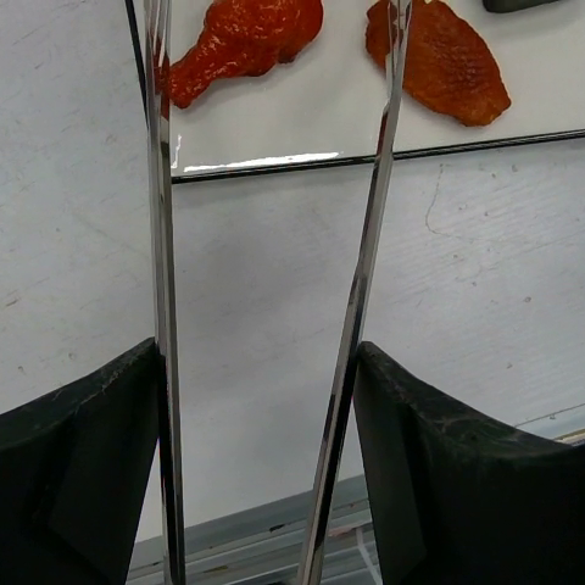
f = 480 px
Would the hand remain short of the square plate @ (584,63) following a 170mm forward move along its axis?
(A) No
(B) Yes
A

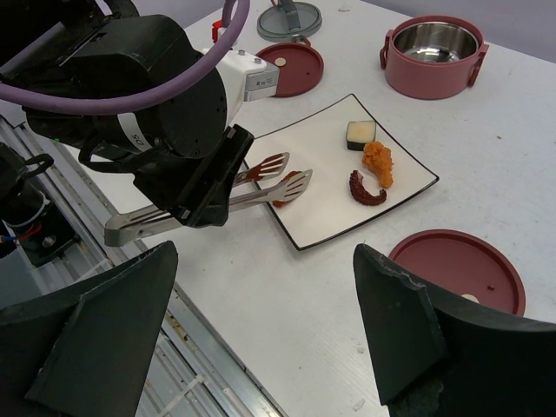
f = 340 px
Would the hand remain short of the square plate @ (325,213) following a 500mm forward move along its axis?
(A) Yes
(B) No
B

